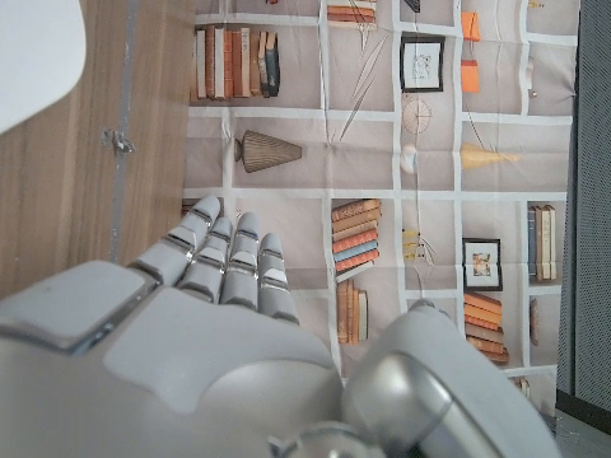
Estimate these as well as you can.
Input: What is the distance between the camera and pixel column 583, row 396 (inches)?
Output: 48.9in
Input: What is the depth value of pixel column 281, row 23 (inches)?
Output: 22.6in
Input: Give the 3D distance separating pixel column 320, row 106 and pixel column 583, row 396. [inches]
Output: 60.1in
